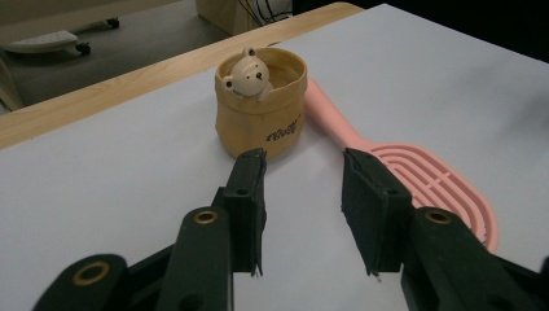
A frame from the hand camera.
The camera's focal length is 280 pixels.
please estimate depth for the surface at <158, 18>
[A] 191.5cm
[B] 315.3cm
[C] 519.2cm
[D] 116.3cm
A
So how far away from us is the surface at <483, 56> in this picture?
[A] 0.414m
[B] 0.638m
A
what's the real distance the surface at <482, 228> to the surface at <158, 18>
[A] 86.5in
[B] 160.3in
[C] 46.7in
A
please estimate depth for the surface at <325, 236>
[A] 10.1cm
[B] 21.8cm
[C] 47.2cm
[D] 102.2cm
B
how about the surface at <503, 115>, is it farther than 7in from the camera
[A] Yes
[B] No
A
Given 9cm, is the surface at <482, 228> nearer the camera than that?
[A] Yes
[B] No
B
